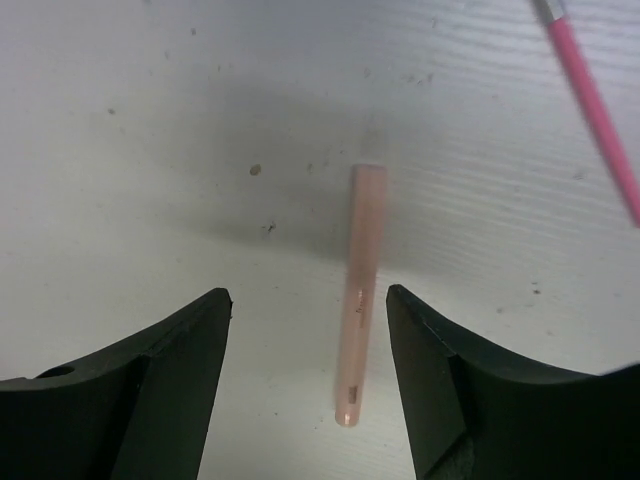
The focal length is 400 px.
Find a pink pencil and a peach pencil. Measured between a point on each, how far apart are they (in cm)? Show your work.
Pink pencil: at (595, 100), depth ≈ 13.9 cm
Peach pencil: at (359, 289), depth ≈ 18.1 cm
Offset across the image ≈ 10.8 cm
Depth offset = 18.1 − 13.9 = 4.2 cm
Straight-line distance = √(offset across the image² + depth offset²) = √(10.8² + 4.2²) = 11.6 cm
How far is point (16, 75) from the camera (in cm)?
17.7
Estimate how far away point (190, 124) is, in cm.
17.0
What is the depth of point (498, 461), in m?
0.062
